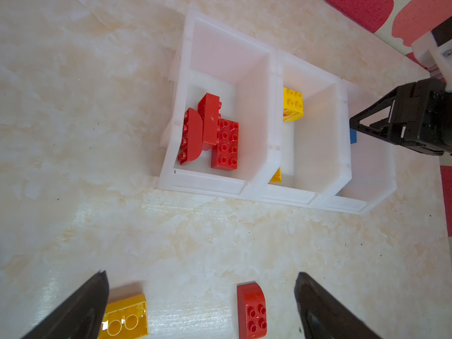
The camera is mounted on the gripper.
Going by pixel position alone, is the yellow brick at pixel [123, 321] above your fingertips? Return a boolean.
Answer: false
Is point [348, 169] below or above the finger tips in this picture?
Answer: above
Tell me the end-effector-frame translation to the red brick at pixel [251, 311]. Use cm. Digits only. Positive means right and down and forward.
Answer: 6.7, 18.3, 9.1
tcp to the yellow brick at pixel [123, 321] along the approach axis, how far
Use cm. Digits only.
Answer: 5.5
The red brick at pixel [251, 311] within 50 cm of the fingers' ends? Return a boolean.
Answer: true
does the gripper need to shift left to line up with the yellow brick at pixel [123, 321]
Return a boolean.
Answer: true
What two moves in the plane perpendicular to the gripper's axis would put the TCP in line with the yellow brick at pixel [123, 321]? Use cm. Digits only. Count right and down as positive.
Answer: -7.7, 13.2
